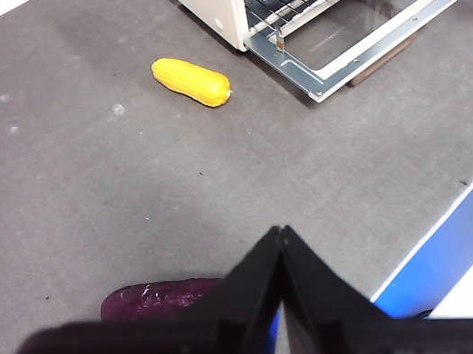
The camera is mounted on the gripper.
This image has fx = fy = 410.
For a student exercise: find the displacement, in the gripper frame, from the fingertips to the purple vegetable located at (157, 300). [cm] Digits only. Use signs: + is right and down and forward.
-12.2, 20.4, 22.6

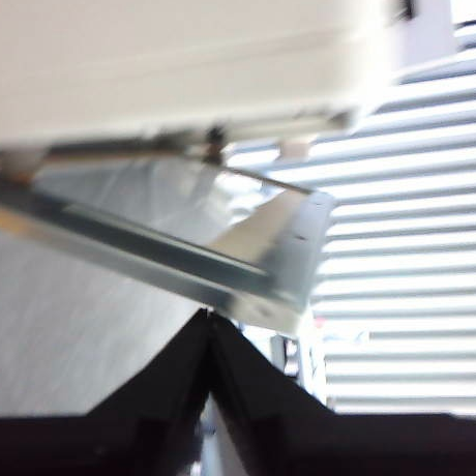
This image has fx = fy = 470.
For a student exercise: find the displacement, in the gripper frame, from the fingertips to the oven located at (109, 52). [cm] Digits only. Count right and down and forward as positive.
-2.4, -7.1, 1.2

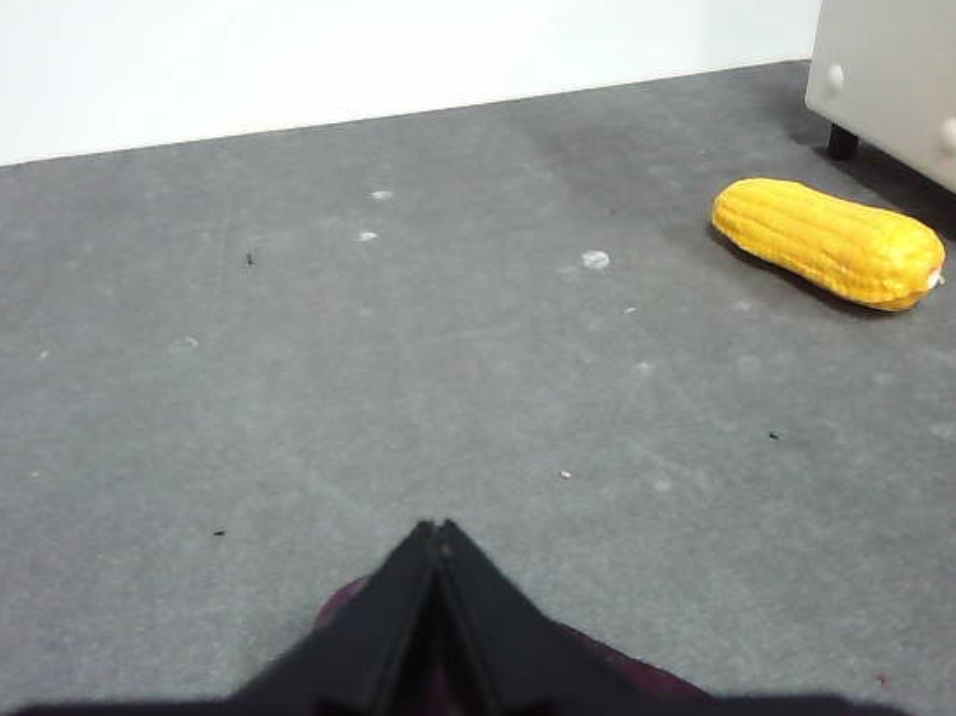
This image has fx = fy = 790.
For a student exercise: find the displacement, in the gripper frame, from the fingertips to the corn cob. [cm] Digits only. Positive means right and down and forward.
18.7, -0.3, 27.7

